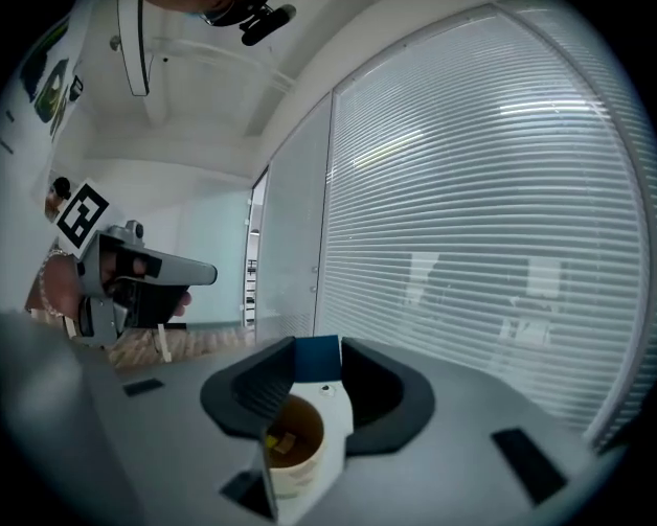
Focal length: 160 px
Question: Checking: how far is point (303, 371) from my camera right now?
Answer: 0.1 meters.

Question: Please compute the straight-line distance between point (202, 233) and point (313, 250).
Answer: 2.0 meters.

Question: How much distance separates the camera from point (216, 318)?
Answer: 2.0 meters.

Question: Tell me how far it is between point (216, 318) and point (310, 210).
Answer: 2.3 meters.

Question: From the camera, how far is point (276, 223)?
Answer: 1.2 meters.

Question: Could you estimate how far point (310, 210) is from the camera?
Answer: 0.8 meters.

